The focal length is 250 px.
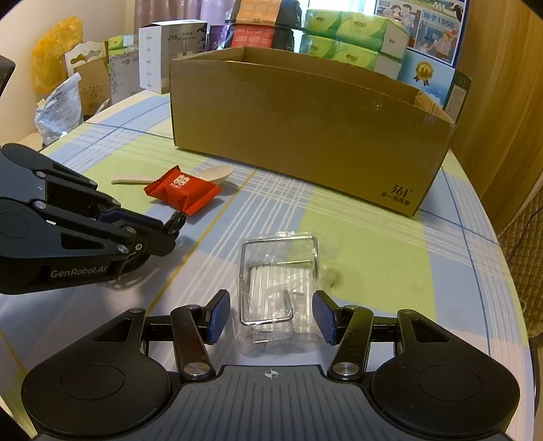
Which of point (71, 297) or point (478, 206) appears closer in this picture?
point (71, 297)

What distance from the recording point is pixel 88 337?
2.34 inches

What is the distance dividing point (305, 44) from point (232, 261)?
24.52 inches

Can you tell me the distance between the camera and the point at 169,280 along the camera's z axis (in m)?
0.184

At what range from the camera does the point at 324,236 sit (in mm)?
241

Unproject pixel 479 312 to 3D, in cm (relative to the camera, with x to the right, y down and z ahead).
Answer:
(21.7, 8.2, 18.9)

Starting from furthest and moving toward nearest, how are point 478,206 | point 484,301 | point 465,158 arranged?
point 465,158
point 478,206
point 484,301

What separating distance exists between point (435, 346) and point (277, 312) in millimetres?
89

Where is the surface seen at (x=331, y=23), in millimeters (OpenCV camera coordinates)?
(138, -490, 426)

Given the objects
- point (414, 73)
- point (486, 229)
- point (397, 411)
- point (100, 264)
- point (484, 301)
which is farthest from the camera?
point (414, 73)

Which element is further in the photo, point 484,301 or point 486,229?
point 486,229

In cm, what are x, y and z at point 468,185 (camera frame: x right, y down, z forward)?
(38.9, -9.7, 38.4)

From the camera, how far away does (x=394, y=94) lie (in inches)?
13.77

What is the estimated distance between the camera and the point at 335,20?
0.413m

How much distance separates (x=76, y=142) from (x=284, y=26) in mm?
508

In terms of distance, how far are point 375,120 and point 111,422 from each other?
275 millimetres

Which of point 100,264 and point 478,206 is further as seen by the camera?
point 478,206

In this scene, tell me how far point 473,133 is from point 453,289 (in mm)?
637

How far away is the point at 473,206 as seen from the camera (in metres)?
0.331

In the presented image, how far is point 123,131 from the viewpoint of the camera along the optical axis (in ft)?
1.189

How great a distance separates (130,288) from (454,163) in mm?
620

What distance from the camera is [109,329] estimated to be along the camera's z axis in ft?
0.225

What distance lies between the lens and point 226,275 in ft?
0.643
